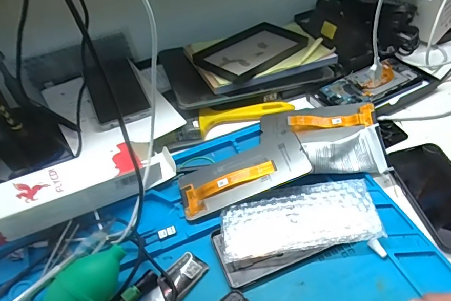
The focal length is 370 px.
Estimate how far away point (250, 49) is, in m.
0.592
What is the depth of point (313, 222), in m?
0.411
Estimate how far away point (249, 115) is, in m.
0.546
